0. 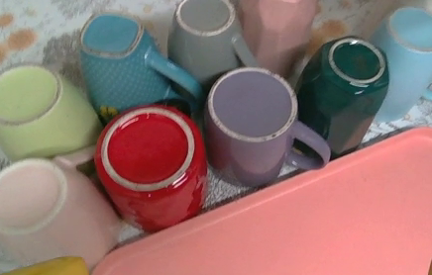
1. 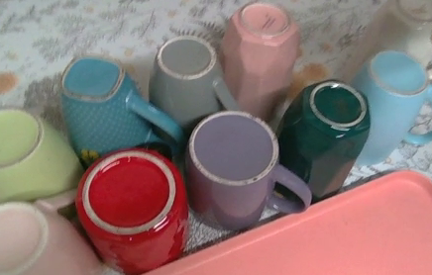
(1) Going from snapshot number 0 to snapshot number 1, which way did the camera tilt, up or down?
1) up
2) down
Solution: 1) up
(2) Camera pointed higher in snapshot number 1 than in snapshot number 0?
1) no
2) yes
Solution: 2) yes
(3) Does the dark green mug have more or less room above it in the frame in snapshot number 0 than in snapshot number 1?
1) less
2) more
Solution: 1) less
